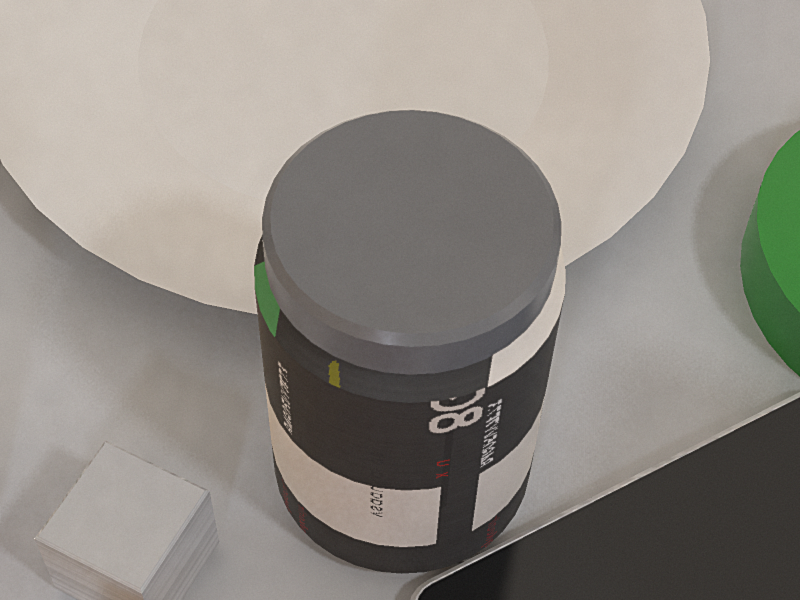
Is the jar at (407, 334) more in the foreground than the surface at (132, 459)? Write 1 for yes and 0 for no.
1
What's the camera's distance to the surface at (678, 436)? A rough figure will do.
Approximately 0.42 meters.
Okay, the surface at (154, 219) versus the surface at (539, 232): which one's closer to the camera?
Looks like the surface at (539, 232).
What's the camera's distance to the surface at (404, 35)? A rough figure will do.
Estimated at 0.51 meters.
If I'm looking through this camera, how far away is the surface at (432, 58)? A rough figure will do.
The depth is 0.50 meters.
